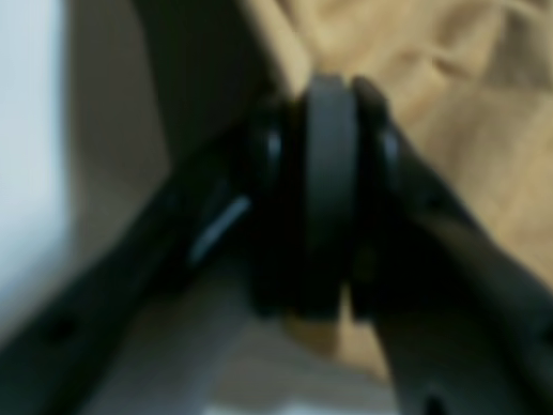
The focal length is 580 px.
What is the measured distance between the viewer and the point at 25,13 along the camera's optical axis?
128 mm

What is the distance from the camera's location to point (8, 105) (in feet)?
0.419

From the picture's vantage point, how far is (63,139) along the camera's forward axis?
13.1 cm

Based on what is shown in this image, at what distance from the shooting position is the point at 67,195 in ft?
0.432

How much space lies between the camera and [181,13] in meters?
0.132

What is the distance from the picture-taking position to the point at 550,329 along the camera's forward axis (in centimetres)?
6.3

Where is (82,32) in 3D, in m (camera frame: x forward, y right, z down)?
(0.132, -0.044, -0.040)

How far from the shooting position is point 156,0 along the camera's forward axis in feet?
0.429

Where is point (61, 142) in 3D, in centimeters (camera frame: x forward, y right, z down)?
(13.1, -4.8, -1.5)

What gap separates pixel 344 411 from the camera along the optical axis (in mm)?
152

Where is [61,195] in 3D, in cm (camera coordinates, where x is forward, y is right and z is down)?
(13.1, -4.7, -0.3)

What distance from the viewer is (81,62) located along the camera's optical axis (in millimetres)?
132

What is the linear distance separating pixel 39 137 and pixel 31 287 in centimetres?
3.2
